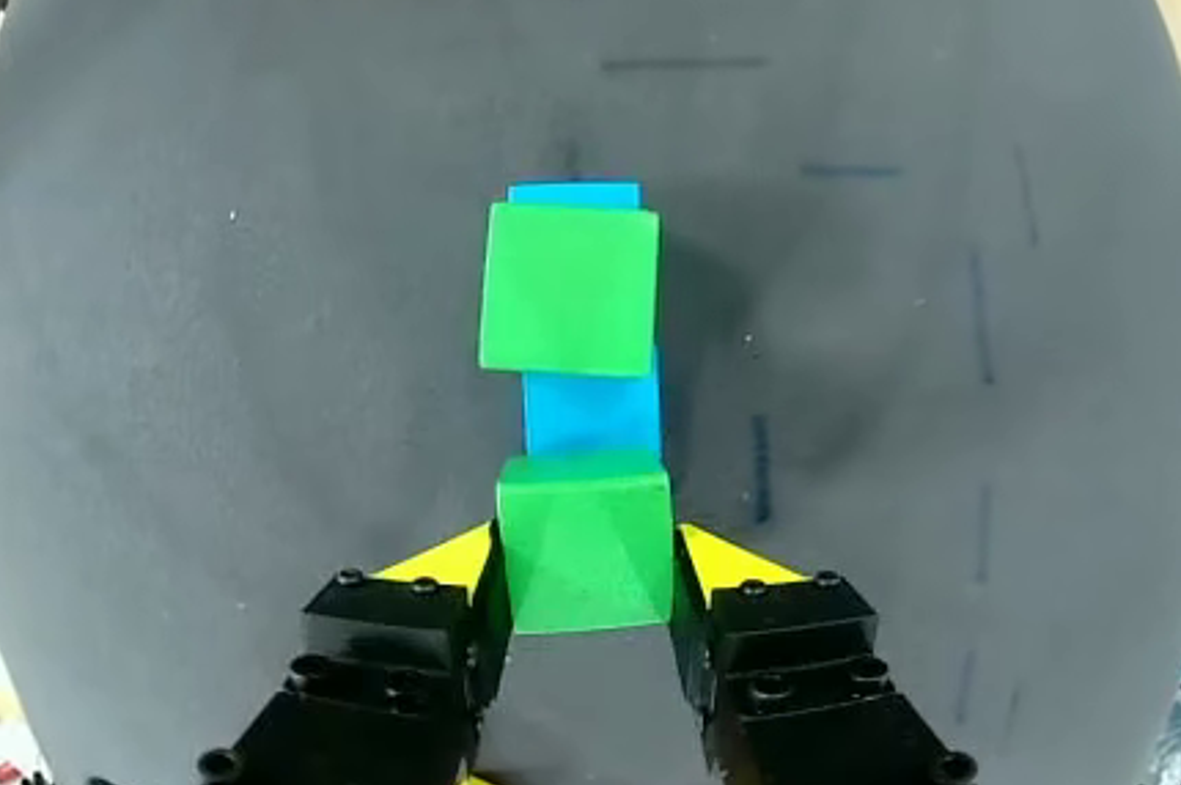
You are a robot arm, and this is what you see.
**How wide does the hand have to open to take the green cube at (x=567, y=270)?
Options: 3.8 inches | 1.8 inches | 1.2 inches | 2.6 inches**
1.2 inches

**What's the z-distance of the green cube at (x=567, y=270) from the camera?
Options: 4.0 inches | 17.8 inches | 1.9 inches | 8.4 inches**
4.0 inches

